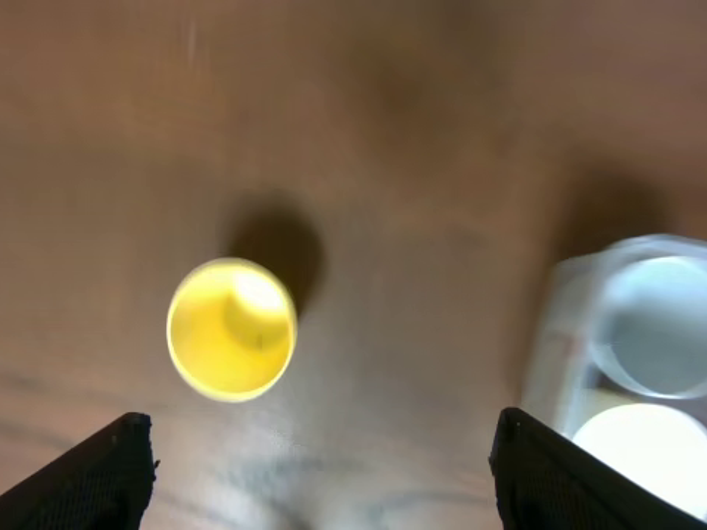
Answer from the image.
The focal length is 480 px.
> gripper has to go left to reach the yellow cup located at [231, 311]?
yes
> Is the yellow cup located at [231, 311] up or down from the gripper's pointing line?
In the end effector's frame, the vertical direction toward the yellow cup located at [231, 311] is down.
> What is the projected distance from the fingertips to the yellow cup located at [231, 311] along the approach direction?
In the pointing direction, the distance still to close between the jaws and the yellow cup located at [231, 311] is 23.6 cm.
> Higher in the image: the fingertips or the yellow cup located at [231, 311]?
The yellow cup located at [231, 311] is higher in the image.
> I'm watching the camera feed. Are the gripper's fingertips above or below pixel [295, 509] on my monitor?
In the picture, the gripper's fingertips are above pixel [295, 509].
